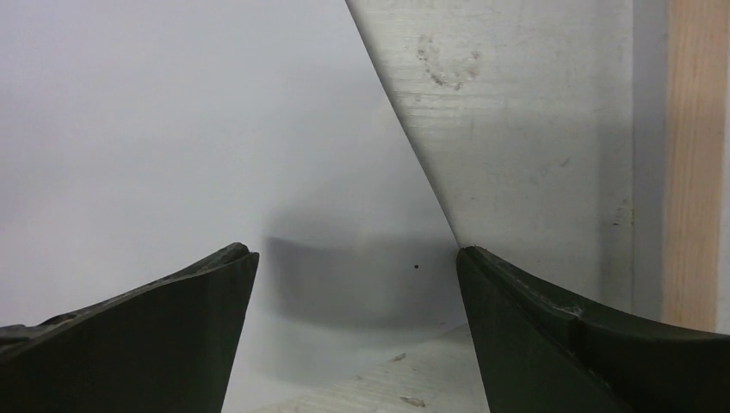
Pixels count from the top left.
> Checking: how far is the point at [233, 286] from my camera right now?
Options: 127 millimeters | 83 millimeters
127 millimeters
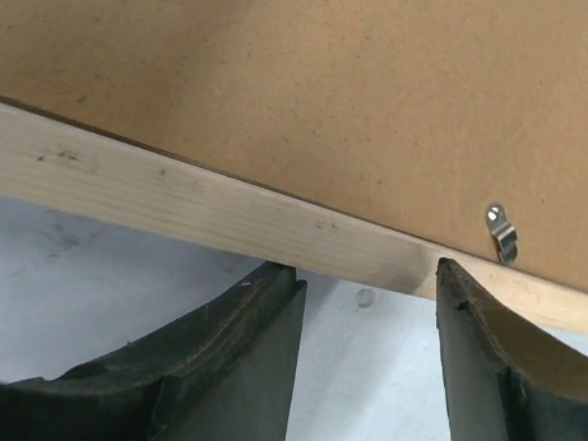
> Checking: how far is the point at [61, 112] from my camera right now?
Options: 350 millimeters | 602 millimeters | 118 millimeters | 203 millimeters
118 millimeters
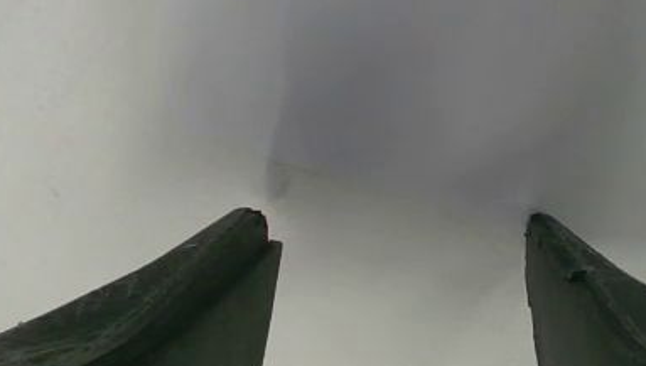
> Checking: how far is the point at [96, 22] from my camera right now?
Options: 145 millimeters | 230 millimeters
145 millimeters
